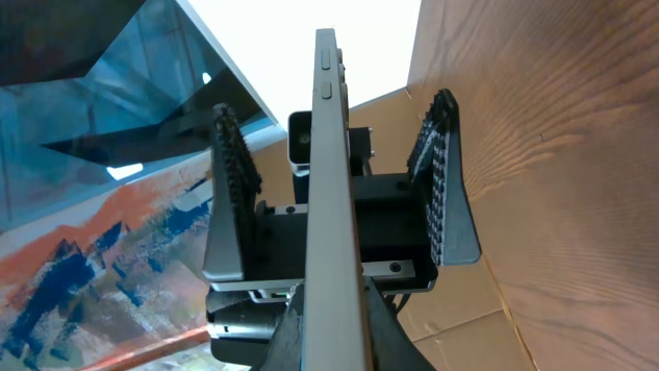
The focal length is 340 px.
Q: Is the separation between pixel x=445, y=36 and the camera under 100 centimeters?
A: Yes
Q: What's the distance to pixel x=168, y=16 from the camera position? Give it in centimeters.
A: 48.9 centimeters
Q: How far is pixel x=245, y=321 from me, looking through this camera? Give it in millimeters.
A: 231 millimeters
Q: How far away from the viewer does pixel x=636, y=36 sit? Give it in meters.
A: 0.250 meters
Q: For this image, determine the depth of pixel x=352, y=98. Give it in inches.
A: 34.3 inches
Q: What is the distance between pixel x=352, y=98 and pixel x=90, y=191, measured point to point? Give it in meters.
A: 0.737 meters
